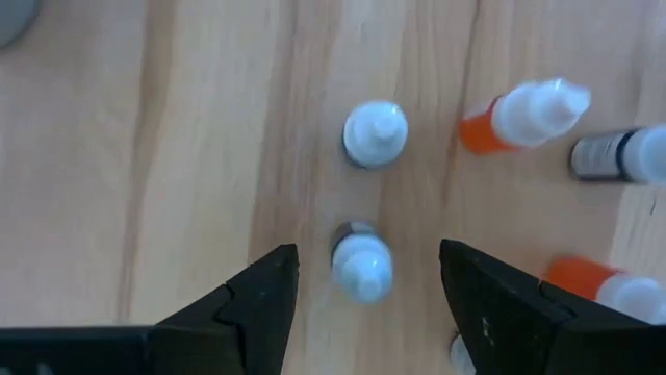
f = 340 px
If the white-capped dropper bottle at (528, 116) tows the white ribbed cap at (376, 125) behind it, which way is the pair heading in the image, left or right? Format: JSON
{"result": "right"}
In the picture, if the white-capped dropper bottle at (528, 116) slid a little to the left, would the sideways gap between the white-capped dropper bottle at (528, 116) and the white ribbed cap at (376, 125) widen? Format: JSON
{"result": "no"}
